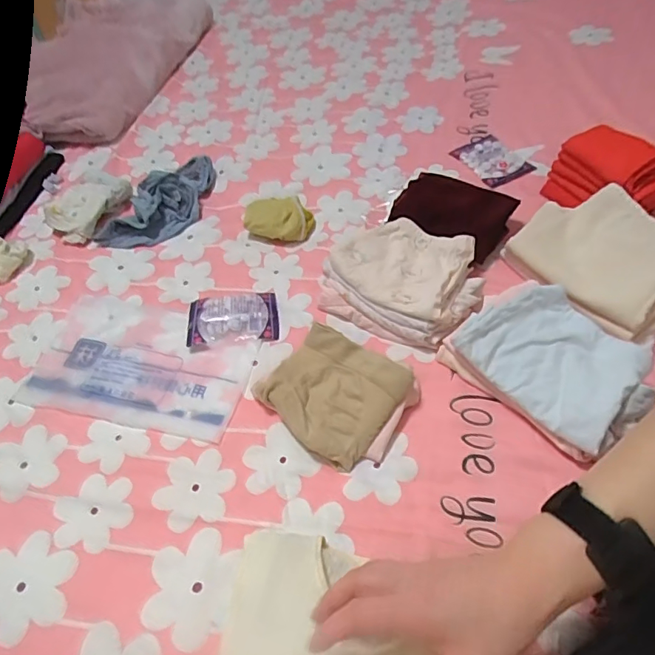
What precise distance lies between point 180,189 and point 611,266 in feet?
1.93

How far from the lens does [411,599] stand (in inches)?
12.45

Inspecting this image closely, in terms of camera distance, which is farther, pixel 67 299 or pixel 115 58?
pixel 115 58

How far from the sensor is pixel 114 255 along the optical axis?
0.72m

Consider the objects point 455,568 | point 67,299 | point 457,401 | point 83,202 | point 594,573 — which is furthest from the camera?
point 83,202

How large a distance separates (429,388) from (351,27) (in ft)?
2.78

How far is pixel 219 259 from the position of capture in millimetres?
689

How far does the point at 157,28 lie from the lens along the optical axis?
95.4cm

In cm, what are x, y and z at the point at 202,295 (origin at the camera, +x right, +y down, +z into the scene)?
(-16.4, -4.2, 65.5)

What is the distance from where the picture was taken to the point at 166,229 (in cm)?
73.7

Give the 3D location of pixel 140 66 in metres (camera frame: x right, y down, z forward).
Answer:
(-0.338, -0.472, 0.901)

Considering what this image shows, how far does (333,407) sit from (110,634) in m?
0.28

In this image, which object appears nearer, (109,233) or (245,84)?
(109,233)

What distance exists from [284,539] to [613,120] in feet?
2.80

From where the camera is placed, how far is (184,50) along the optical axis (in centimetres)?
99.5

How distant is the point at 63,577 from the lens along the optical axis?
45.8cm

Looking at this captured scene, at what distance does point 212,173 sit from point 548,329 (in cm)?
54.9

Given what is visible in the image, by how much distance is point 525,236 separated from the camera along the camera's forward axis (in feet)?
1.98

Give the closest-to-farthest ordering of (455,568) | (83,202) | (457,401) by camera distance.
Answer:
(455,568) → (457,401) → (83,202)

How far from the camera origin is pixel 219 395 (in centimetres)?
56.1

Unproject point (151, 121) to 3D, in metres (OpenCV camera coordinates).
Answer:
(-0.315, -0.369, 0.894)

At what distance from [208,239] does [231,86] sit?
40.1 cm

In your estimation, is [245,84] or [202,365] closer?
[202,365]
